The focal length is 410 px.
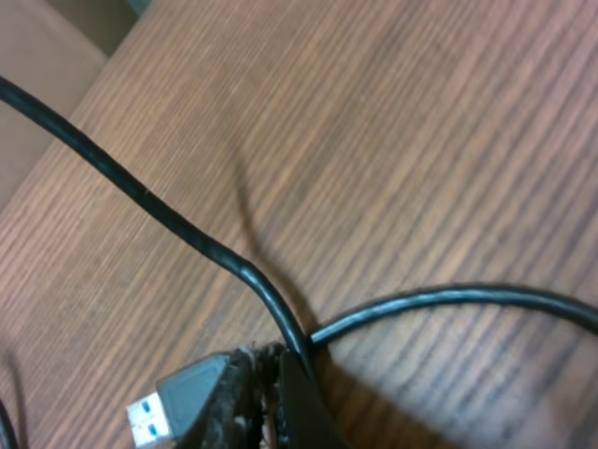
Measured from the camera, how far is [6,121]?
0.21m

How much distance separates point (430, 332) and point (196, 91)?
0.13m

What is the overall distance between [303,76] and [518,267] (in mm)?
91

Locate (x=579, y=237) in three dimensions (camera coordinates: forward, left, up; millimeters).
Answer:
(85, -57, -3)

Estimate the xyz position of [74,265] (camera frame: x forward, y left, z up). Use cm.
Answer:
(15.5, 8.9, -1.6)

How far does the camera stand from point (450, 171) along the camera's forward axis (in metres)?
0.10

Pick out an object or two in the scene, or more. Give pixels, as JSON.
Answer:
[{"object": "loose cable", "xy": [192, 237]}]

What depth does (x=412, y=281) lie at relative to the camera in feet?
0.32

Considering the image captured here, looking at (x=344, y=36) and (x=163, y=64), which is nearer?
(x=344, y=36)

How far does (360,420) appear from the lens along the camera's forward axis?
3.54 inches

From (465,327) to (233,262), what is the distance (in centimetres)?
5.6

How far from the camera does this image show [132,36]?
0.687 ft

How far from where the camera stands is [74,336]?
0.456ft

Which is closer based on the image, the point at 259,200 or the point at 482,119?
the point at 482,119

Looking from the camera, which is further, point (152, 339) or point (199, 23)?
point (199, 23)

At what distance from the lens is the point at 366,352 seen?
0.309 feet

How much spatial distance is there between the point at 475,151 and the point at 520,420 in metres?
0.06

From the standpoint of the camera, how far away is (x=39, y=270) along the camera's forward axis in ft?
0.54
